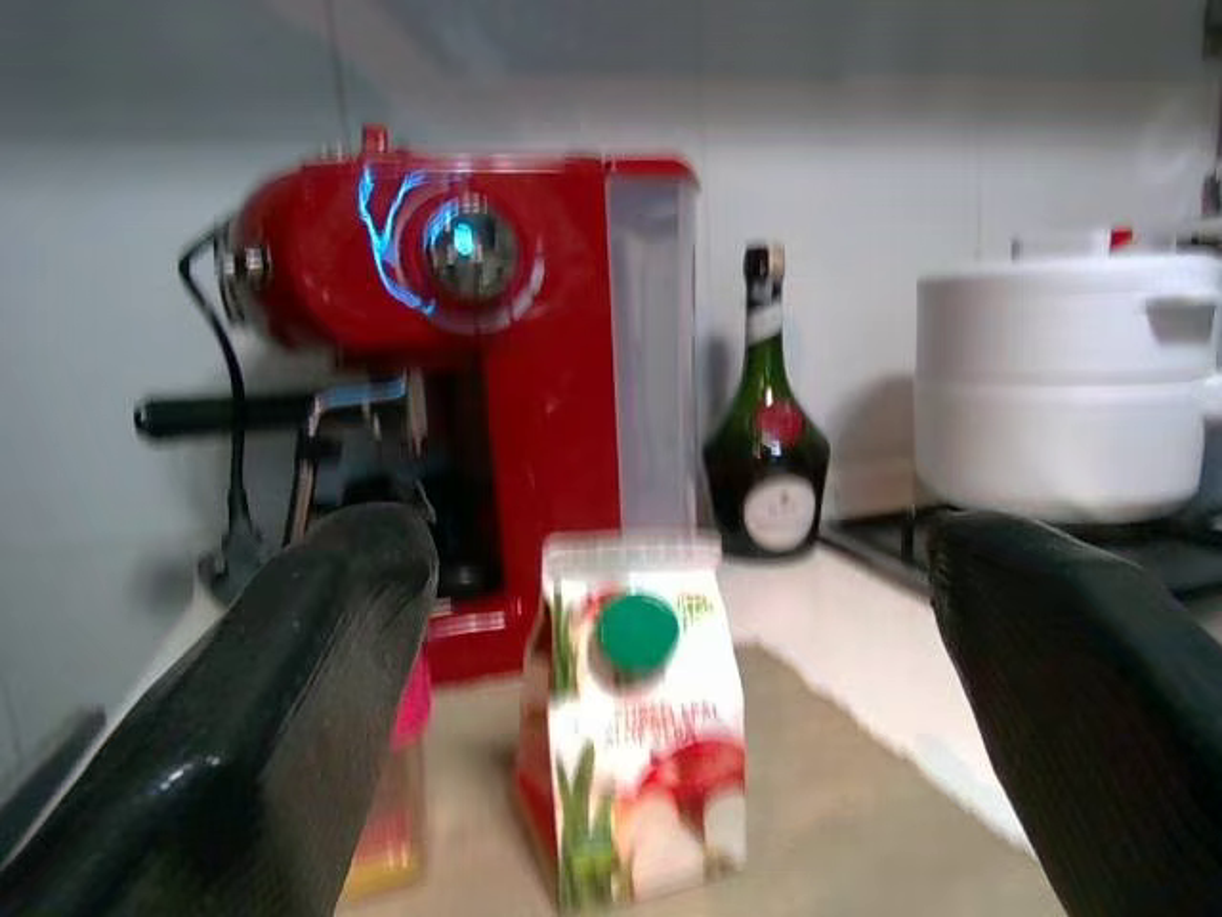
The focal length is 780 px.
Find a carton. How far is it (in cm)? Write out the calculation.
Pixel: (638, 736)
Edges: (522, 723), (743, 717)
Span in the image = √((743 − 522)² + (723 − 717)²) = 221 px
Actual span ≈ 7.8 cm
Distance from the camera = focal length × actual span / span in the image = 780 × 7.8 / 221 = 27.5 cm
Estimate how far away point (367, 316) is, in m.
0.386
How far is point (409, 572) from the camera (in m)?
0.087
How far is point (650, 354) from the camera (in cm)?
44.2
